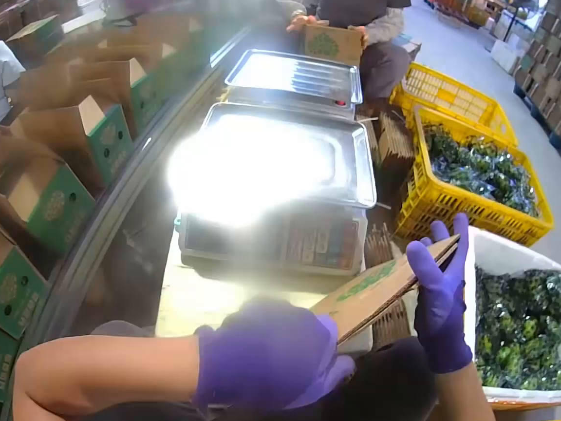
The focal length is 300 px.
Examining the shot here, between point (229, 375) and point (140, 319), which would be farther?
point (140, 319)

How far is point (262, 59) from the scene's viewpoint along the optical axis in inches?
30.30

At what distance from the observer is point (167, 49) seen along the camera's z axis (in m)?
0.66

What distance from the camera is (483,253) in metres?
0.70

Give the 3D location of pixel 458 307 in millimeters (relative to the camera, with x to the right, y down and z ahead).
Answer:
(180, 95, 253)

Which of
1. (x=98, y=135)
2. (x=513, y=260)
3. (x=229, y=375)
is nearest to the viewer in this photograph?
(x=229, y=375)

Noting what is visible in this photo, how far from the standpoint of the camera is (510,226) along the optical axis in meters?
0.79

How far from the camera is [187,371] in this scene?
0.17 metres

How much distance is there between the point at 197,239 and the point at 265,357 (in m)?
0.36

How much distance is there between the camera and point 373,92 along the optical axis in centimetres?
109.2

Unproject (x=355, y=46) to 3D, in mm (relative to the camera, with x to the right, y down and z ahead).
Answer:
(258, -577, 910)

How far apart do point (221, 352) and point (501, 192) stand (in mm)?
1134

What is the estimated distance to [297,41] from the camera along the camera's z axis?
3.016 ft

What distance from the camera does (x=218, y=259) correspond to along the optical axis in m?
0.49

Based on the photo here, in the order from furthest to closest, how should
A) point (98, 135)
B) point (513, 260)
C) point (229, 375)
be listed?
point (513, 260) → point (98, 135) → point (229, 375)

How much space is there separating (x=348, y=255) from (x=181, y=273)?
0.953 ft

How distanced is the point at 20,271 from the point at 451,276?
0.59 meters

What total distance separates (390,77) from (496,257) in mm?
754

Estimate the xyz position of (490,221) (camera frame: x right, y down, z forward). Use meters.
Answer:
(0.679, 0.022, 0.798)

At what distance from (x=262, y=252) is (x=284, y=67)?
1.745ft

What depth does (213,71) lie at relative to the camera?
2.758 ft

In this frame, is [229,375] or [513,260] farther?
[513,260]
